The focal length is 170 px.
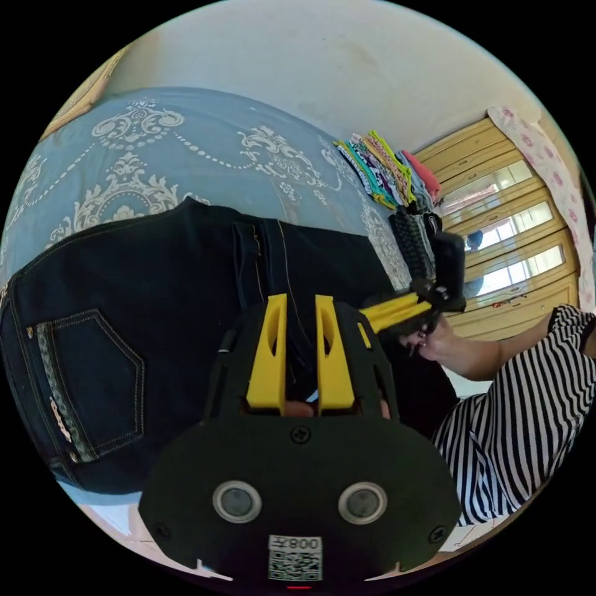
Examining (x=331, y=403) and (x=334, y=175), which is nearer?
(x=331, y=403)

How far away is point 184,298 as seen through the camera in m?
0.191

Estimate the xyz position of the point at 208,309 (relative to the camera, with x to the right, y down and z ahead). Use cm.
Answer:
(-12.5, 0.7, 21.1)

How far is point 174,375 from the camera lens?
0.542 feet

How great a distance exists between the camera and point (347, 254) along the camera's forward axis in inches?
16.92

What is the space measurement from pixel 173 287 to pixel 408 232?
1017 millimetres

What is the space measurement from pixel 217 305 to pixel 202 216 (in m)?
0.141

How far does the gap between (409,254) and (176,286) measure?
1.000 m

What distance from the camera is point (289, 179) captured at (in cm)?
43.2

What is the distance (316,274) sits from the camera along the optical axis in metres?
0.347

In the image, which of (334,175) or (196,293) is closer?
(196,293)

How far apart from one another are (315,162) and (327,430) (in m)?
0.803

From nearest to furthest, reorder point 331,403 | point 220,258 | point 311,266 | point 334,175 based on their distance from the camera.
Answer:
point 331,403
point 220,258
point 311,266
point 334,175

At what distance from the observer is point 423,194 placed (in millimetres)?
962

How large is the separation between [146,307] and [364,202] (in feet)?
2.955

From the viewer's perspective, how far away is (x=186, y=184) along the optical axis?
241mm

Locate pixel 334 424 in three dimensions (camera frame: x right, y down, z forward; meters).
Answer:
(0.011, 0.040, 0.049)

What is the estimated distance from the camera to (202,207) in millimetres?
222

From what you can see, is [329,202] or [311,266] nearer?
[311,266]

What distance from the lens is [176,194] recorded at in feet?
0.739

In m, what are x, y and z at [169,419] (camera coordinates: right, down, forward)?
(-0.160, 0.139, 0.143)

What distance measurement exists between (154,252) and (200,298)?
0.090m

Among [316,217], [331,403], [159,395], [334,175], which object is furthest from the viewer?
[334,175]
